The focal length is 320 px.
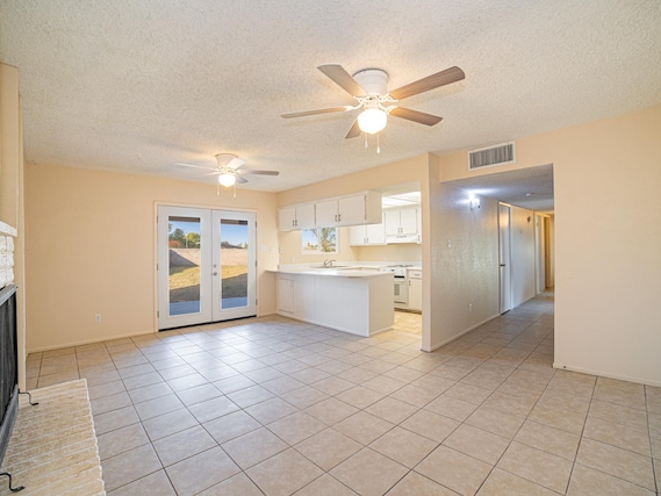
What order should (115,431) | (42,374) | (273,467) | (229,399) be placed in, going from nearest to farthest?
(273,467)
(115,431)
(229,399)
(42,374)

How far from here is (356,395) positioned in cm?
290

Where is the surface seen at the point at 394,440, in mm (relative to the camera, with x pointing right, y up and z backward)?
(443, -1328, -2196)

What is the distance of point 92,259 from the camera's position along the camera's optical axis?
16.0 ft

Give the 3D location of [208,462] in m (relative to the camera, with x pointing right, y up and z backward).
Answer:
(-0.76, -1.34, -2.02)

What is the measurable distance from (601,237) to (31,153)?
21.5 ft

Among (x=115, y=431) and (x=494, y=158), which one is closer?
(x=115, y=431)

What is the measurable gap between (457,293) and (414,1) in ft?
12.9

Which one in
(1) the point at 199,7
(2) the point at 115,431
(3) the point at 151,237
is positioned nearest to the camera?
(1) the point at 199,7

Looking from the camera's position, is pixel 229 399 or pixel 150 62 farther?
pixel 229 399

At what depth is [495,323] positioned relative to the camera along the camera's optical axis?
18.0ft

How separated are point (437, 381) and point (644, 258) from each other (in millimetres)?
2233

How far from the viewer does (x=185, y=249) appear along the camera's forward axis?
223 inches

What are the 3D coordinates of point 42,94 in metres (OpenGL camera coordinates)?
(-2.26, 1.21, -2.58)

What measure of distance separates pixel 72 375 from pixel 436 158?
16.2 ft

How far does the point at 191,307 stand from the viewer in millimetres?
5709

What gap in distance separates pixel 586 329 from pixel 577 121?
2109mm

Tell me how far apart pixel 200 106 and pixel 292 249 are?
4.53 meters

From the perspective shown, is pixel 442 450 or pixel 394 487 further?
pixel 442 450

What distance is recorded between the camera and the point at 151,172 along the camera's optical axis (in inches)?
201

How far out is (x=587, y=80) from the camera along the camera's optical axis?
233 cm

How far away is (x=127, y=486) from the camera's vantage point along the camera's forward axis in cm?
184

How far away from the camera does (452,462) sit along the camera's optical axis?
1.95 metres
